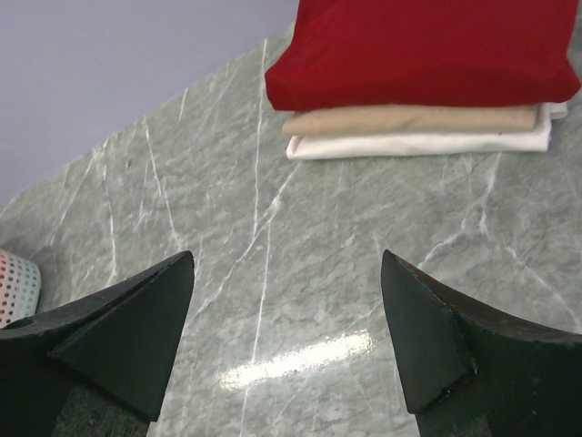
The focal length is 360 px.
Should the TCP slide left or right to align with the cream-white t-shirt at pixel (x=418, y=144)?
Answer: Right
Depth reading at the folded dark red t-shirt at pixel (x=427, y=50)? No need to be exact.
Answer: 0.29 metres
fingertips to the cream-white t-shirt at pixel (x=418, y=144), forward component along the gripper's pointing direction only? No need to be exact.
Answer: 0.19 metres
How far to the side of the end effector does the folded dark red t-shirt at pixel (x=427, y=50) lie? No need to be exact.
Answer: Right: 0.11 metres
